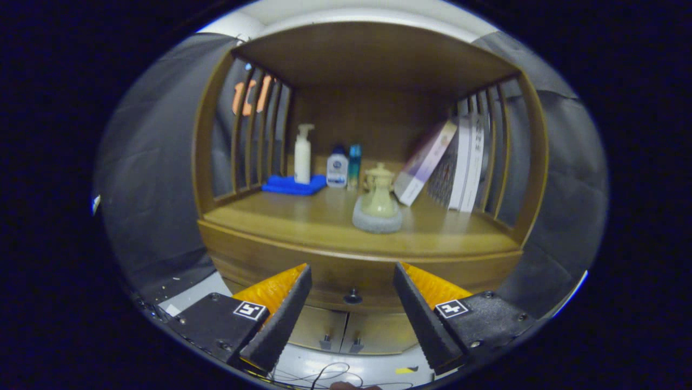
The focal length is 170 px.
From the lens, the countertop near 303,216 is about 0.28 metres away.
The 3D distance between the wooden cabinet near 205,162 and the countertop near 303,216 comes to 0.21 metres.
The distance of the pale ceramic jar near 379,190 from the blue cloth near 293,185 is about 0.23 metres.
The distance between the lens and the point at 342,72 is 0.33 metres.
